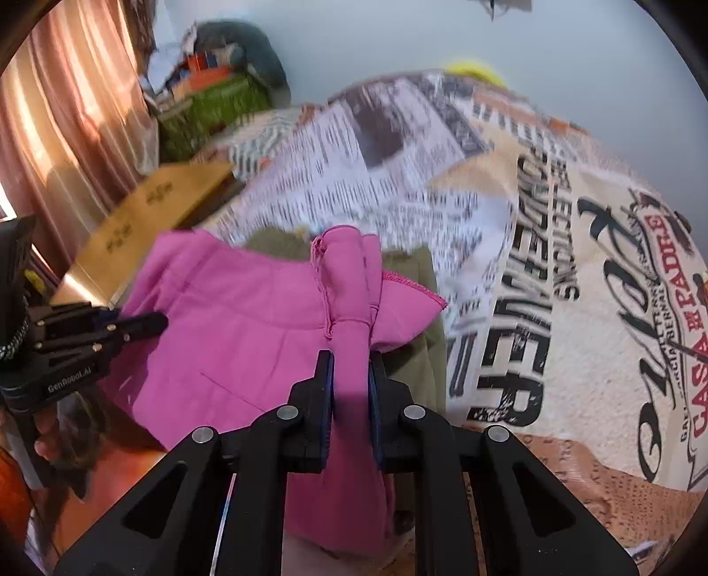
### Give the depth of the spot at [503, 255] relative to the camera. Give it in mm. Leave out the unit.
202

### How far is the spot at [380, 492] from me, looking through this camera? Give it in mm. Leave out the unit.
96

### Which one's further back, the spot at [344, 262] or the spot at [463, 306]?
spot at [463, 306]

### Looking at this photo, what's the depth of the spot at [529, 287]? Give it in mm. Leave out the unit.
156

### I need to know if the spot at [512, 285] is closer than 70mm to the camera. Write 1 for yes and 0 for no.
0

